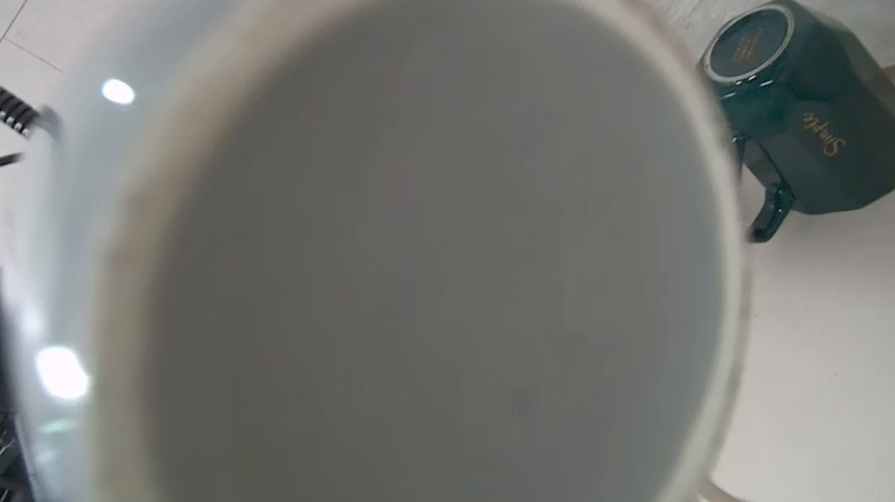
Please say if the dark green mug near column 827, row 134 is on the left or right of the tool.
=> Confirmed: right.
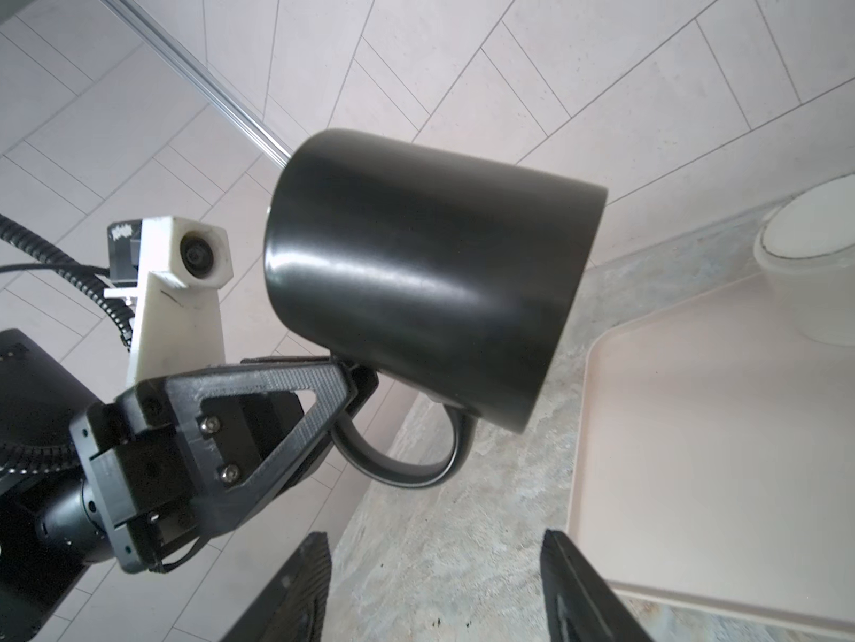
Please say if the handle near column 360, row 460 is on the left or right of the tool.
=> Confirmed: left.
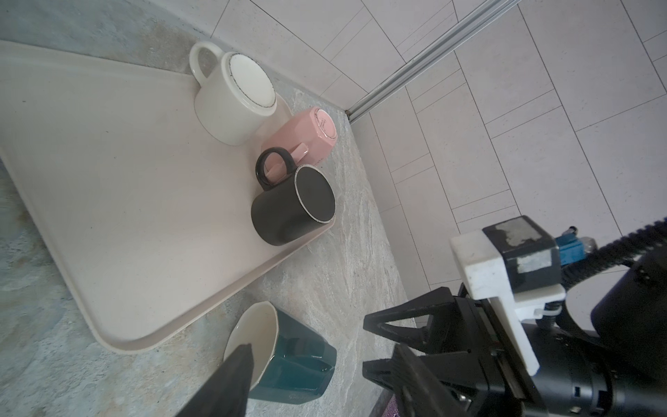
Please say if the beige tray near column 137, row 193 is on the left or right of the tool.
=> Confirmed: left.
